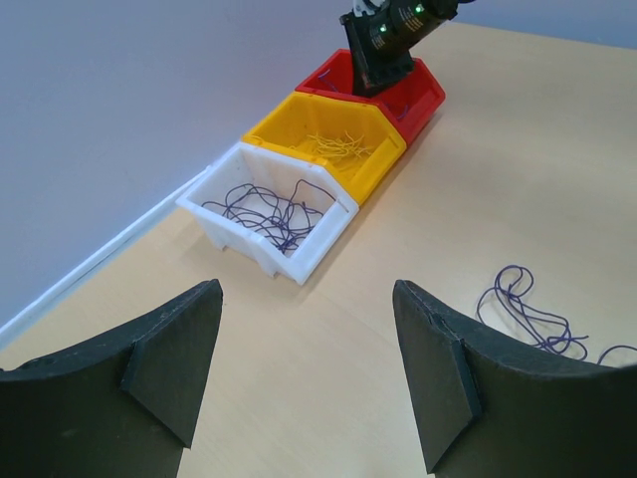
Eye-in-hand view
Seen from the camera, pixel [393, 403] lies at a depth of 0.35 m.
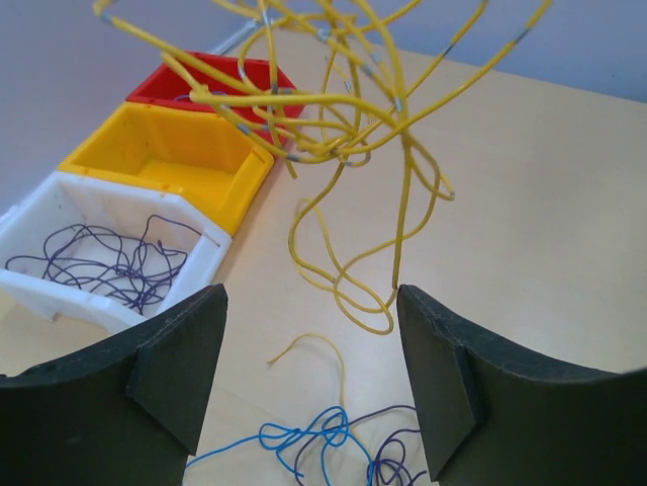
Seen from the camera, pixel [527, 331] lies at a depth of 0.36 m.
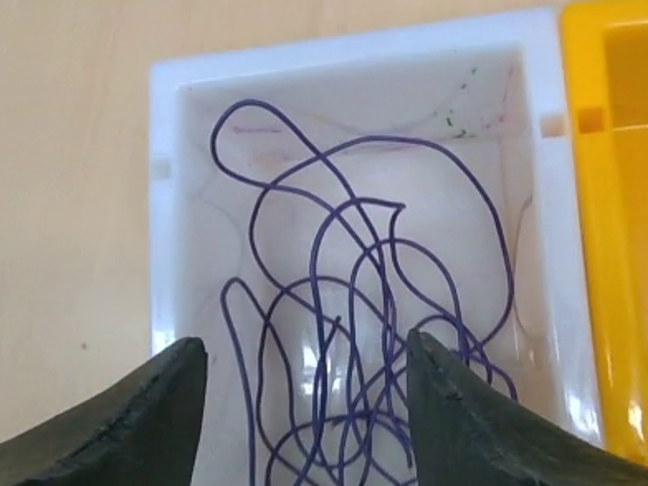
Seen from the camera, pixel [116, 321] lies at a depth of 0.27 m.
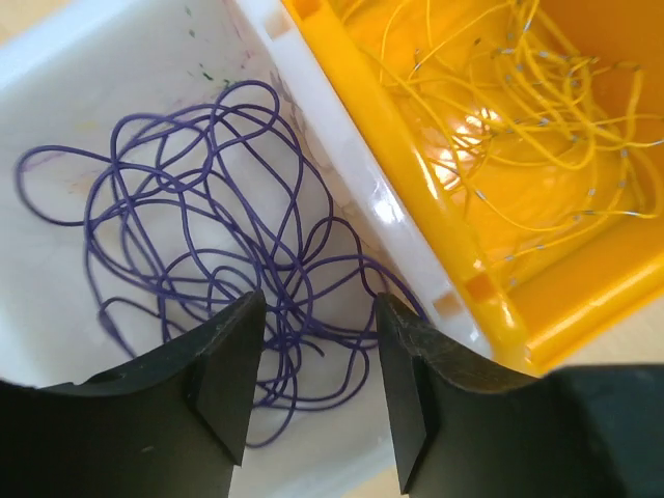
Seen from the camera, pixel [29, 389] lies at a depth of 0.04 m.
